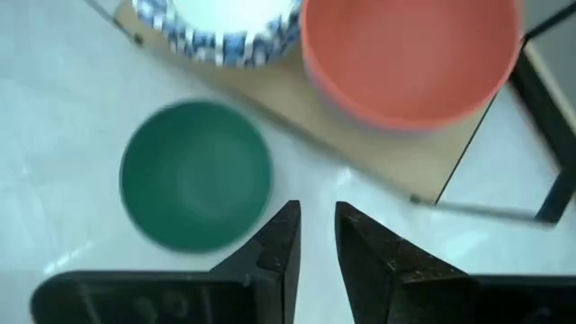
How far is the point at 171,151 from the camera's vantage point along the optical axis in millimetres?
319

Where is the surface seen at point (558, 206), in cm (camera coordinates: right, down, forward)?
(30.0, 4.8, 32.2)

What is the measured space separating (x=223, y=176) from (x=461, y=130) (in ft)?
0.840

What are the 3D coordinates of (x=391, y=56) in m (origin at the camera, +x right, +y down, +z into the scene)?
(0.085, -0.089, 0.241)

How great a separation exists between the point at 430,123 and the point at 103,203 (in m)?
0.373

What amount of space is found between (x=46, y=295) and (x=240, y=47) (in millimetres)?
239

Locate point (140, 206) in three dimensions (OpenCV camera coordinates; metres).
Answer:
(-0.148, 0.043, 0.288)

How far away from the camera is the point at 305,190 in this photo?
1.114 feet

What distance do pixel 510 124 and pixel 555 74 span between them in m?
0.082

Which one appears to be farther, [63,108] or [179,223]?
[63,108]

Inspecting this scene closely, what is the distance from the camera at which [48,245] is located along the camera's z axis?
0.350 meters

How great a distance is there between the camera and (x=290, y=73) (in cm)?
31.8

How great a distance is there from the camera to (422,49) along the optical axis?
0.240m

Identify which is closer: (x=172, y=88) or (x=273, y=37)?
(x=273, y=37)

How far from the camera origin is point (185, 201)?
32.5 cm

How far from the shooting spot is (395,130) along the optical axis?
22.0cm

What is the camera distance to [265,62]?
26.2cm

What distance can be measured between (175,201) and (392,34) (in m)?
0.270

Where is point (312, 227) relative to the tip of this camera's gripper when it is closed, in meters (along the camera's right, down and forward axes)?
(0.016, 0.054, 0.223)

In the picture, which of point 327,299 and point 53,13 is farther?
point 53,13

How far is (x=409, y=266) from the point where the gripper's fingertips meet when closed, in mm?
50

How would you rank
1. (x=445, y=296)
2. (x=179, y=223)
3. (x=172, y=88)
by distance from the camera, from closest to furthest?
(x=445, y=296) → (x=179, y=223) → (x=172, y=88)

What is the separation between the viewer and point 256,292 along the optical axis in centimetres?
4.2

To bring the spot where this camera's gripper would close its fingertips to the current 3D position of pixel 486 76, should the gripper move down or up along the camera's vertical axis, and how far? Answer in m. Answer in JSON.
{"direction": "up", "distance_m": 0.080}

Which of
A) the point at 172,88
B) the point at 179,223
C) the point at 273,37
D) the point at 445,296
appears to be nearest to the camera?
the point at 445,296

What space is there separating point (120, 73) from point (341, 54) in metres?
0.314

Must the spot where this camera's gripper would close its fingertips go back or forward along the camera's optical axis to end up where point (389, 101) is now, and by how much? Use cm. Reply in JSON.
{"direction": "forward", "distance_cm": 12.3}
